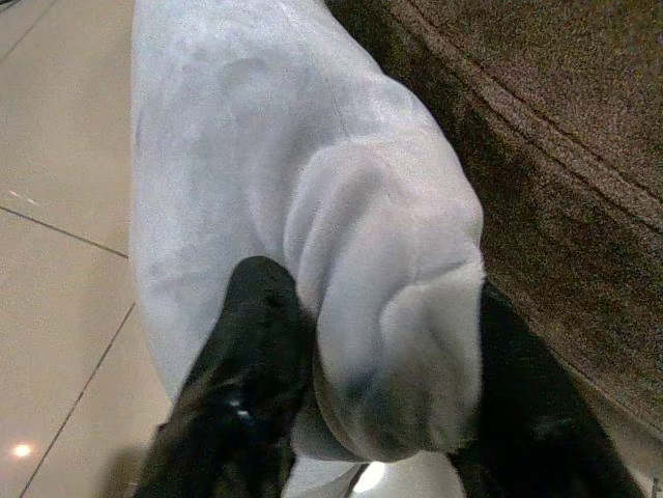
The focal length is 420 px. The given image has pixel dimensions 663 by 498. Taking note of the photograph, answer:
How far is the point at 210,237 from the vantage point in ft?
0.36

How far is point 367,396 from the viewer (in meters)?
0.06

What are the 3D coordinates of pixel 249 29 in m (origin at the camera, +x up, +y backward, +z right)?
(0.064, -0.122, -0.024)

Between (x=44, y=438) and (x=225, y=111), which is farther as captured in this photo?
(x=44, y=438)

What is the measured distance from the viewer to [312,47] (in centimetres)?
11.5

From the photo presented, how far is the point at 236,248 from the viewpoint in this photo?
105 mm

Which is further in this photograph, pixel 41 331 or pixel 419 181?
pixel 41 331

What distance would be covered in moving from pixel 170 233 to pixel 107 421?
45.9 cm

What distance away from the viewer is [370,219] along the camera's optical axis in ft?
0.23

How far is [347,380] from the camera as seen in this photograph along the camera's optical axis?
66 mm

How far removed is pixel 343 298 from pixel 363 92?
0.06 meters

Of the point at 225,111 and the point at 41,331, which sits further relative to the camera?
the point at 41,331

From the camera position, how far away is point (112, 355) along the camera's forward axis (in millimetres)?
507

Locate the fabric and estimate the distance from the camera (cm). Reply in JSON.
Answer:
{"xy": [394, 332], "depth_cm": 6.1}

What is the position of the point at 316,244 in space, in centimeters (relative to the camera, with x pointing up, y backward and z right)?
(0.0, -7.9, -0.3)

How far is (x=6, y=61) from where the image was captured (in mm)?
777

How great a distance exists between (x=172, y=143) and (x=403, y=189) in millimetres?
83

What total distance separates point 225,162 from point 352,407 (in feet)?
0.24
